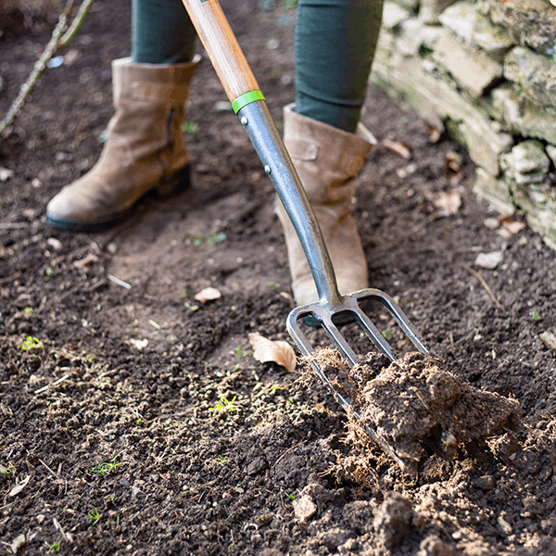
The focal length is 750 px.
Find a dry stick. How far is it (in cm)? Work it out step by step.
Position in the image: (484, 284)
Edges: (463, 262), (504, 309)
Size in the image = sqrt((504 - 463)^2 + (309 - 262)^2) = 62 px
True size ≈ 8.1 cm
Depth = focal length * true size / size in the image = 750 * 8.1 / 62 = 98.0 cm
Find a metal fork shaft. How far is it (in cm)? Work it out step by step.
Position in the image: (291, 196)
Edges: (252, 102), (337, 304)
Size in the image = sqrt((337 - 252)^2 + (304 - 102)^2) = 219 px
True size ≈ 23.8 cm
Depth = focal length * true size / size in the image = 750 * 23.8 / 219 = 81.5 cm
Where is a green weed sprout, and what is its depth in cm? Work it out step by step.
Position in the image: (107, 466)
Edges: (91, 472), (127, 461)
Size in the image = sqrt((127 - 91)^2 + (472 - 461)^2) = 38 px
True size ≈ 3.9 cm
Depth = focal length * true size / size in the image = 750 * 3.9 / 38 = 77.0 cm
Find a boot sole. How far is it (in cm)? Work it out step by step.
Position in the image: (117, 219)
Edges: (54, 226), (189, 180)
Size in the image = sqrt((189 - 54)^2 + (226 - 180)^2) = 143 px
True size ≈ 22.4 cm
Depth = focal length * true size / size in the image = 750 * 22.4 / 143 = 117.5 cm
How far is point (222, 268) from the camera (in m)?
1.03
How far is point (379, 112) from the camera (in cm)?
135.3
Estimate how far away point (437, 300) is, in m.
0.95
